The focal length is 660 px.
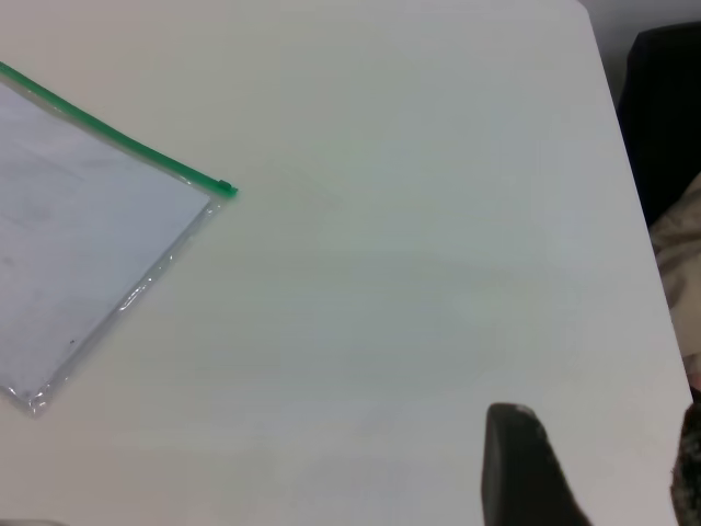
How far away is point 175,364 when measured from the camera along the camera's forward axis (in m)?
0.497

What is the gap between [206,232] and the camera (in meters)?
0.555

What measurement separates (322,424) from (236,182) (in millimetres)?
229

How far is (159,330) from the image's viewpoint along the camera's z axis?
1.672 feet

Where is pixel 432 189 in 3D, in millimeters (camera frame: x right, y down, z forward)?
(78, -71, 592)

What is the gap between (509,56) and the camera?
688 mm

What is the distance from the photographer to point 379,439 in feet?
1.562

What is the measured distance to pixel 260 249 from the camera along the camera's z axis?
0.550 m

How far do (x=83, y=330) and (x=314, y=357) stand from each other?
0.175 m

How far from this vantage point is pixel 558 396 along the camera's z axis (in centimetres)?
49.8

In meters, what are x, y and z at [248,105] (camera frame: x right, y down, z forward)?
(-0.091, -0.154, 0.631)

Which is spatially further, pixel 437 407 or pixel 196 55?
pixel 196 55

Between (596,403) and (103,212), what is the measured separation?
0.418m

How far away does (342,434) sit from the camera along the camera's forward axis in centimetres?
47.7

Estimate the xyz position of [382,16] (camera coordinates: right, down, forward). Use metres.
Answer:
(0.040, -0.267, 0.709)

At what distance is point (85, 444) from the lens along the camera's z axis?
0.464 m

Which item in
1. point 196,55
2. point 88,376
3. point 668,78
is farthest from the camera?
point 668,78

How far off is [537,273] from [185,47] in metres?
0.405

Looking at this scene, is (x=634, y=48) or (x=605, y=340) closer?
(x=605, y=340)

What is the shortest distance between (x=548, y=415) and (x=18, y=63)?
0.572 meters

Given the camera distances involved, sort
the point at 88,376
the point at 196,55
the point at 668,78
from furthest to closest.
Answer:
the point at 668,78, the point at 196,55, the point at 88,376

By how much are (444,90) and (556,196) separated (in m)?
0.157
